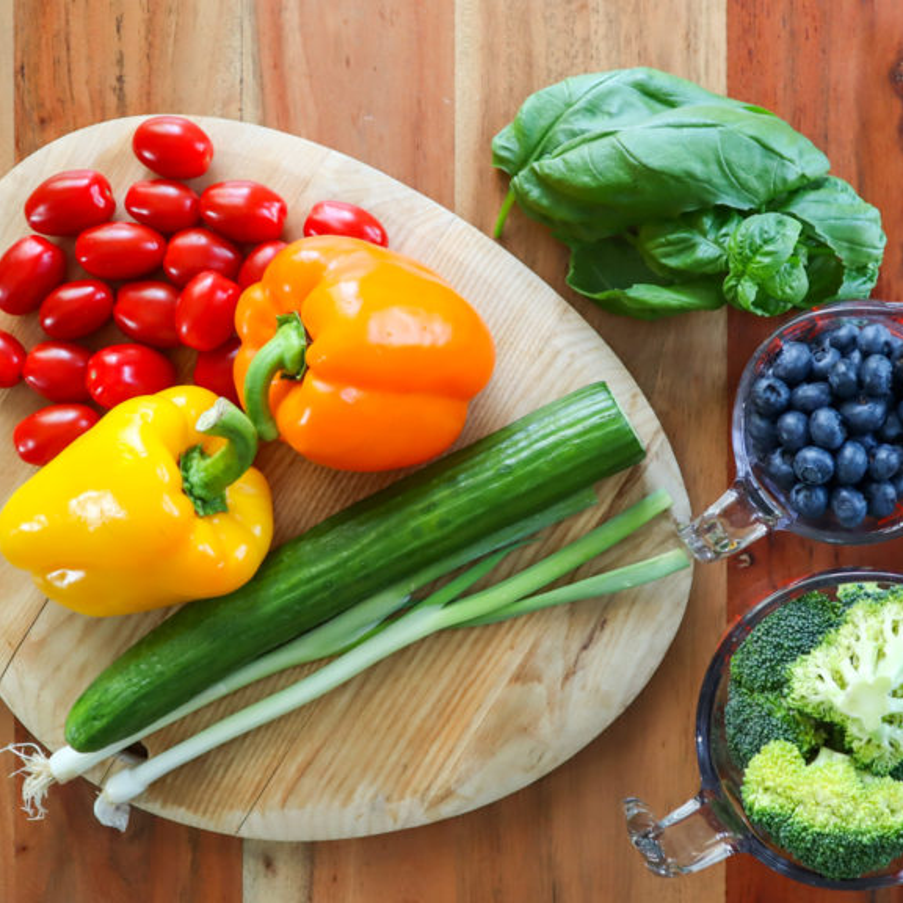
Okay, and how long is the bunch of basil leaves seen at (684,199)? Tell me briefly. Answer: About 6.2 inches.
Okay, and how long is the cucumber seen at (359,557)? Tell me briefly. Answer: About 9.8 inches.
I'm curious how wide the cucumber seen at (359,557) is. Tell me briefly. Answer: Around 1.3 inches, I'd say.
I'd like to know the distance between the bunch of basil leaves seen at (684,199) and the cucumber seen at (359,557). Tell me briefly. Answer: Approximately 7.3 inches.
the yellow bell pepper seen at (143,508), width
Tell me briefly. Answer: Around 3.0 inches, I'd say.
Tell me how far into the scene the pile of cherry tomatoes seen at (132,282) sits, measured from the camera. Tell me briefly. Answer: Roughly 19.7 inches.
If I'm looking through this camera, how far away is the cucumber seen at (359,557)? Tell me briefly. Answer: Depth: 18.5 inches.
